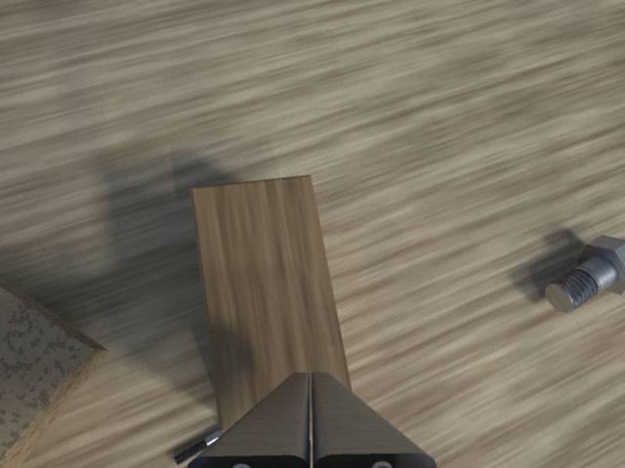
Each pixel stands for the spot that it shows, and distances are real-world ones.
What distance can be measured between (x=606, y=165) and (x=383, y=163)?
0.163m

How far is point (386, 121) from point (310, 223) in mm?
131

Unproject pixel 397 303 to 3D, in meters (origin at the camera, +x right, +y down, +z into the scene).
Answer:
(0.050, 0.041, 0.279)

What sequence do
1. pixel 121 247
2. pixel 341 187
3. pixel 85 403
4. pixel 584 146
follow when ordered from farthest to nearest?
pixel 584 146
pixel 341 187
pixel 121 247
pixel 85 403

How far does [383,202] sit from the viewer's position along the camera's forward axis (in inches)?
11.63

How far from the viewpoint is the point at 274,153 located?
293mm

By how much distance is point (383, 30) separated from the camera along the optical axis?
0.332 metres

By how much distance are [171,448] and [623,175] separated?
33.8 cm

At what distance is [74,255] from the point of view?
0.257 m

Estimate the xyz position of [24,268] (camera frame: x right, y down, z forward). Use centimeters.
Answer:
(-15.3, 1.8, 25.2)

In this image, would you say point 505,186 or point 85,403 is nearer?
point 85,403

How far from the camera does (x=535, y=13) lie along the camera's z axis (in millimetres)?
359

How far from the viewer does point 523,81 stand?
0.339 metres

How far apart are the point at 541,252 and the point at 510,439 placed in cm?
11.6

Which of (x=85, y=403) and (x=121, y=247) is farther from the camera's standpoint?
(x=121, y=247)

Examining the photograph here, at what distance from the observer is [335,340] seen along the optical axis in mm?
200

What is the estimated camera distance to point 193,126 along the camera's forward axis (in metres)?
0.289
